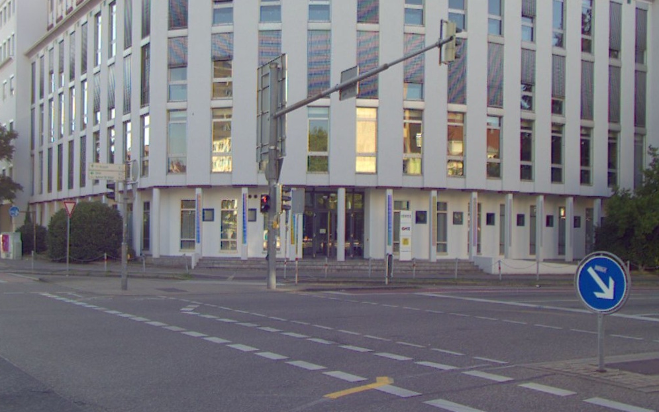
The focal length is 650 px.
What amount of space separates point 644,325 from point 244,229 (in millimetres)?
23414

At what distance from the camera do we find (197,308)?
41.7 ft

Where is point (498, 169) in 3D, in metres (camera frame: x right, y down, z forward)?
(8.69, -1.79, 36.04)

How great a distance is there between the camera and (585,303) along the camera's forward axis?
8.01 metres

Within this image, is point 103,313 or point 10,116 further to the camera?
point 10,116

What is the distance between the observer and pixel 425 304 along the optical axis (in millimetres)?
14901

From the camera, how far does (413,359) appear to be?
7955 millimetres

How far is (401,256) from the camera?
33.4 metres

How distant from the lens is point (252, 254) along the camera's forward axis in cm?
3219

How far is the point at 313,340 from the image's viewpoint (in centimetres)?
906

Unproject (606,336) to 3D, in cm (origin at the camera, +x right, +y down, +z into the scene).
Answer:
(417, 194, 1066)

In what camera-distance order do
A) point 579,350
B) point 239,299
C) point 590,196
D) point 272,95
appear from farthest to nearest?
1. point 590,196
2. point 272,95
3. point 239,299
4. point 579,350

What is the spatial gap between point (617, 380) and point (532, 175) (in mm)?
31311

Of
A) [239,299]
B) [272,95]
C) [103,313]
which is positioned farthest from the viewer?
[272,95]

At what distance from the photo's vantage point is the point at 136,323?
10.1 meters

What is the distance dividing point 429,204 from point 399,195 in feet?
5.66

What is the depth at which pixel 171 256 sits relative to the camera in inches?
1281

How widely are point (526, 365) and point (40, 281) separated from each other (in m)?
15.7

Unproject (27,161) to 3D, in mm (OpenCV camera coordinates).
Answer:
(-24730, -3568, 50751)

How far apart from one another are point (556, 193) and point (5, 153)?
38.9 m

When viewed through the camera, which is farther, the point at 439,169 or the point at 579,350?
the point at 439,169

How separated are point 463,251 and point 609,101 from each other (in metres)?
13.4

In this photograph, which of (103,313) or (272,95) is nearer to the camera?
(103,313)
